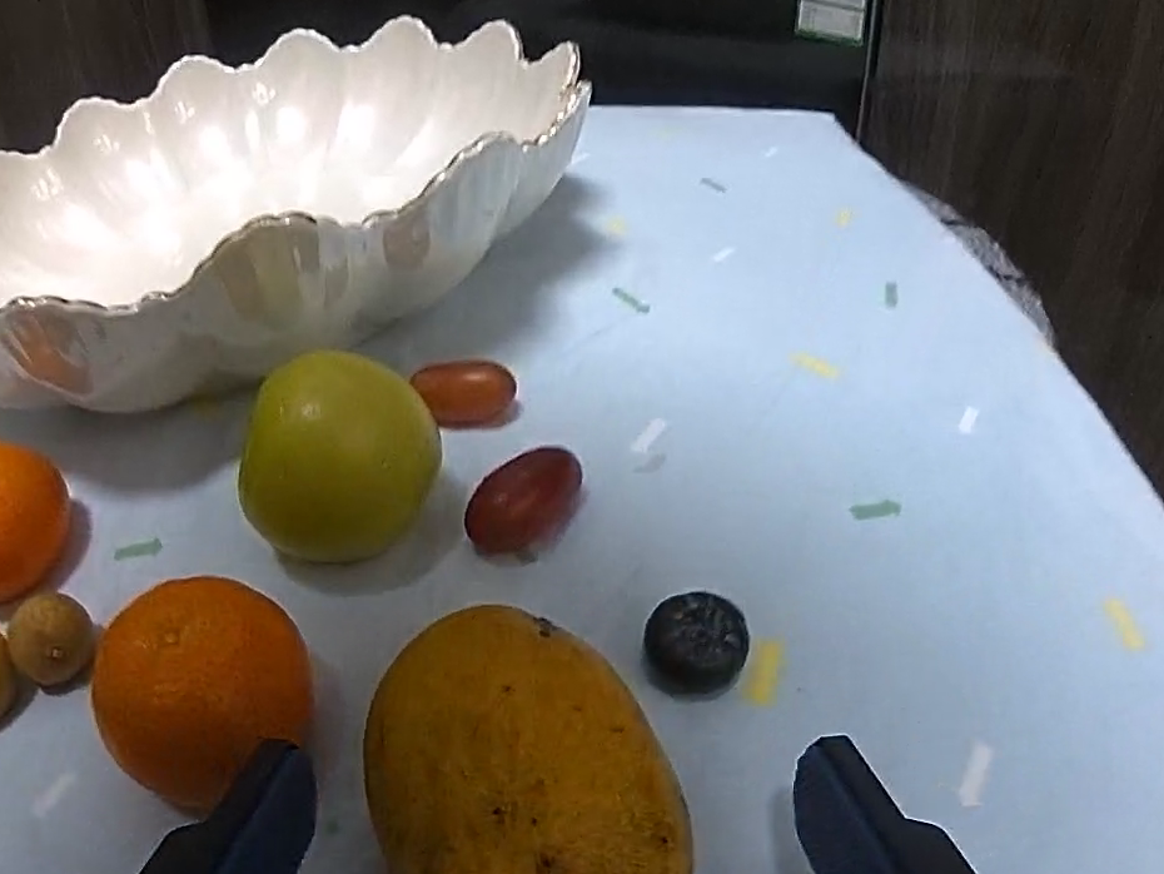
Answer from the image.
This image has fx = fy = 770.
Sweeping a sheet leftward across the whole view, which ends up covered first: the yellow mango or the apple?
Answer:
the yellow mango
Which way should the camera pan to push the white scalloped bowl located at 193,179 further from the centre of the view, right or left?
Answer:
right
Which would need a smaller patch of clear table to be put down, the apple or the dark round fruit located at 696,642?
Answer:
the dark round fruit
Which sits closer to the frame's left border: the apple or the dark round fruit located at 696,642?
Answer:
the apple
If someone looks at a mirrored copy of this photo, which side, left or right, should they search for the light blue cloth located at 981,555?
Answer:
left
The yellow mango is smaller than the dark round fruit located at 696,642 in real life: false or true?
Answer:
false
